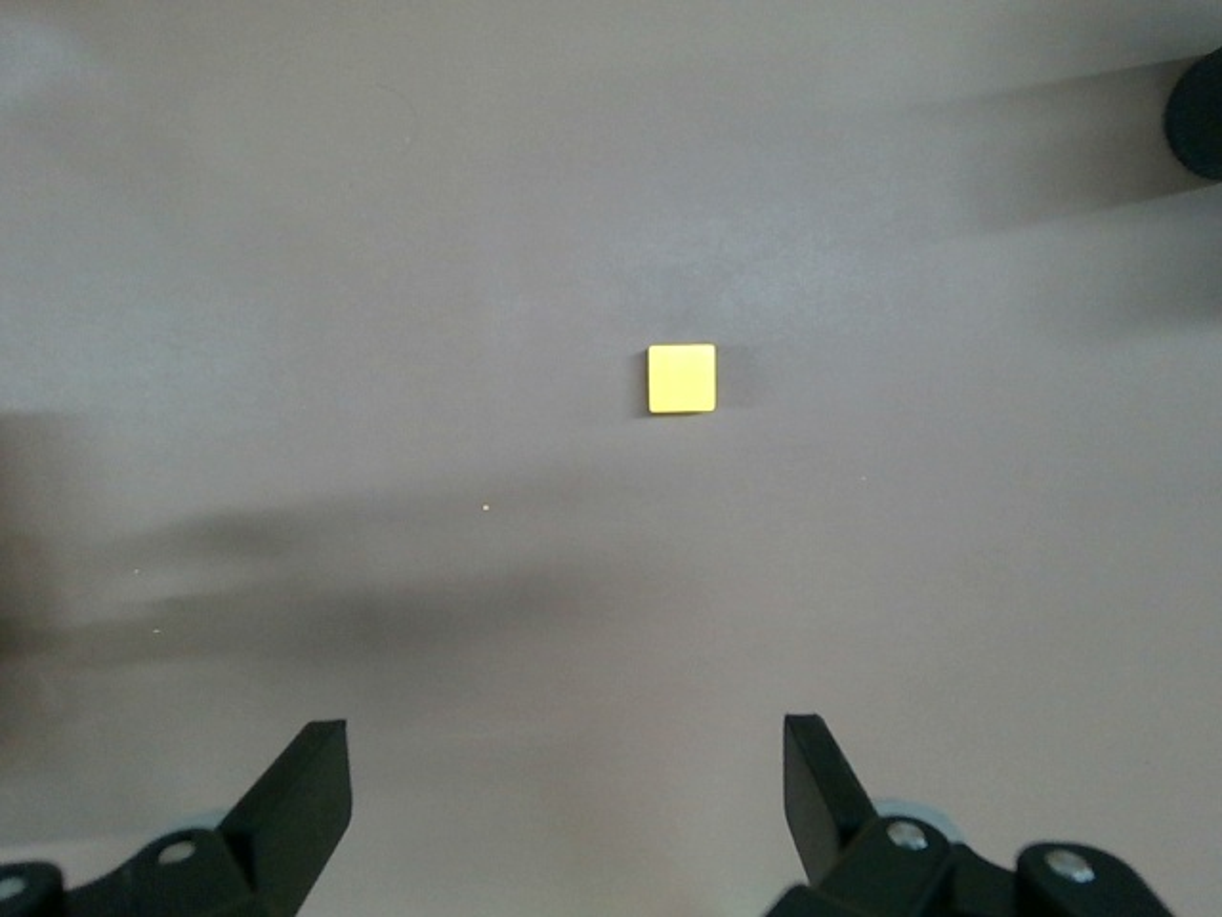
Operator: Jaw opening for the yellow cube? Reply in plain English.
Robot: About 4.9cm.
